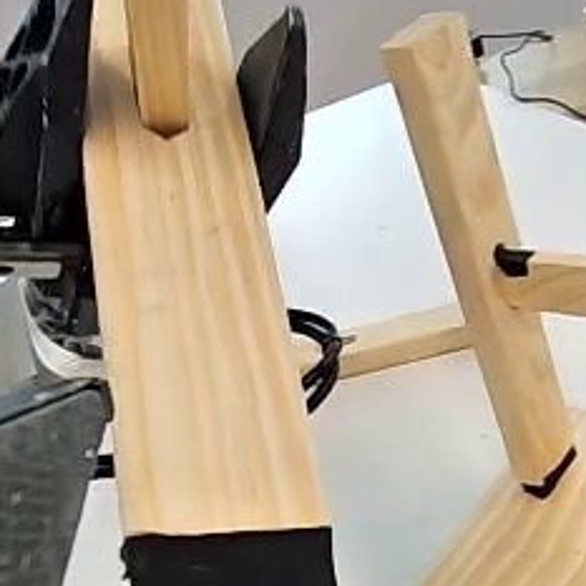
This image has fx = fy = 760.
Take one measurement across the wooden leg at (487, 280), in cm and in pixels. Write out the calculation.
Real span ≈ 22.5 cm
Edges: (420, 21), (543, 493)
Span in the image = √((543 - 420)² + (493 - 21)²) = 488 px
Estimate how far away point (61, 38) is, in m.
0.184
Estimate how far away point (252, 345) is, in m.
0.155
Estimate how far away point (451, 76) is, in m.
0.296
